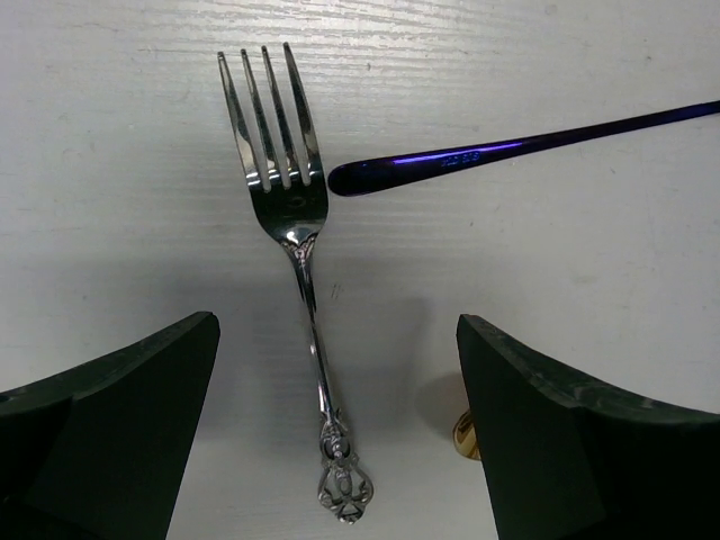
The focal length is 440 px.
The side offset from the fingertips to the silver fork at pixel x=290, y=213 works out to 0.016 m left.
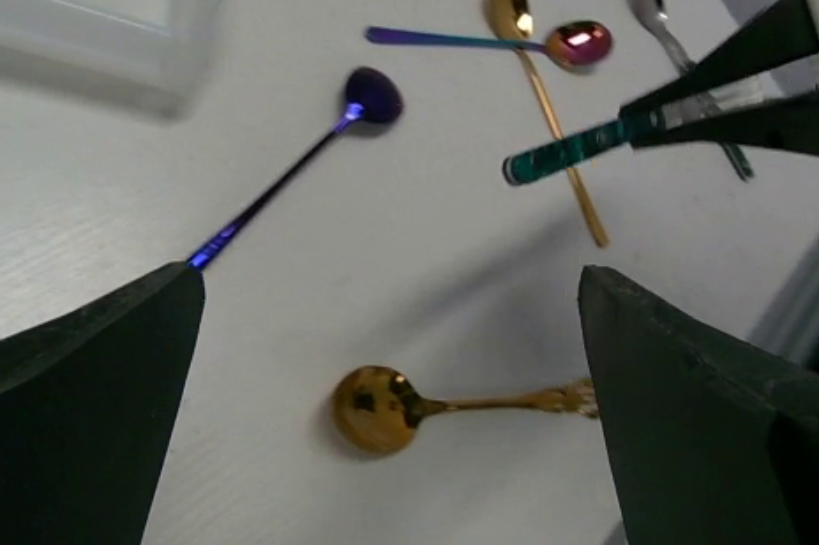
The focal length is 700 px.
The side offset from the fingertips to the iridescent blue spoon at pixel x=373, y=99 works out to 0.019 m left.
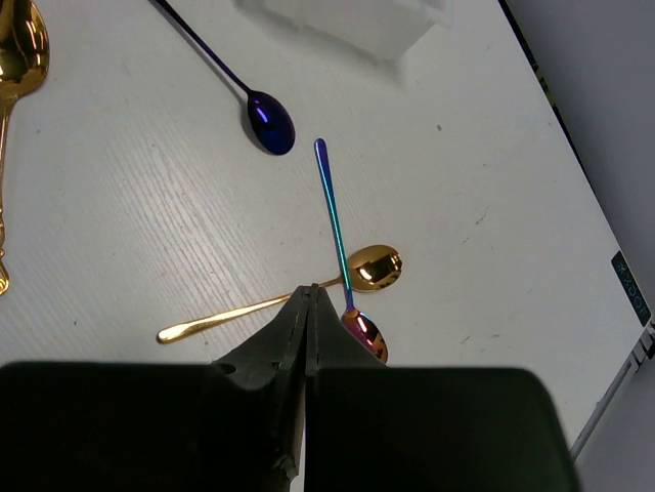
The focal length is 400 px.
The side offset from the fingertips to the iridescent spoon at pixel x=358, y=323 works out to 0.032 m right.
